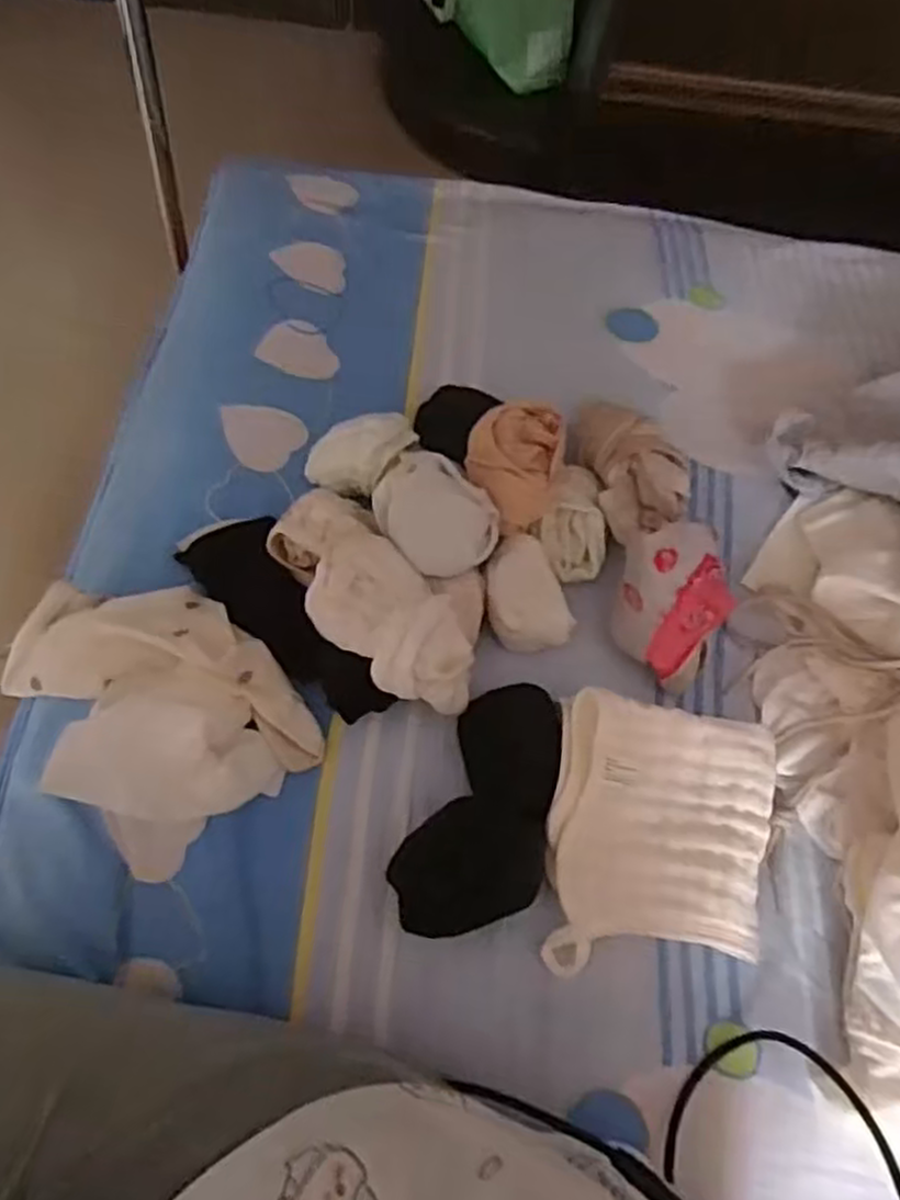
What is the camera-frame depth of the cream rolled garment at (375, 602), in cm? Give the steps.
Opposite edges: (269, 535), (472, 665)
True size across the view ≈ 14.9 cm
Apparent size = √((472 - 269)² + (665 - 535)²) = 241 px
Focal length ≈ 830 px
Depth = focal length · true size / apparent size = 830 · 14.9 / 241 = 51.3 cm
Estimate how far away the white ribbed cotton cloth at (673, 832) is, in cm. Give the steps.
Opposite edges: (577, 692), (577, 972)
True size across the view ≈ 16.3 cm
Apparent size = 972 - 692 = 280 px
Depth = focal length · true size / apparent size = 830 · 16.3 / 280 = 48.3 cm
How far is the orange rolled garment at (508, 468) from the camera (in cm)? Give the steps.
Opposite edges: (510, 402), (510, 535)
True size across the view ≈ 8.7 cm
Apparent size = 535 - 402 = 133 px
Depth = focal length · true size / apparent size = 830 · 8.7 / 133 = 54.3 cm
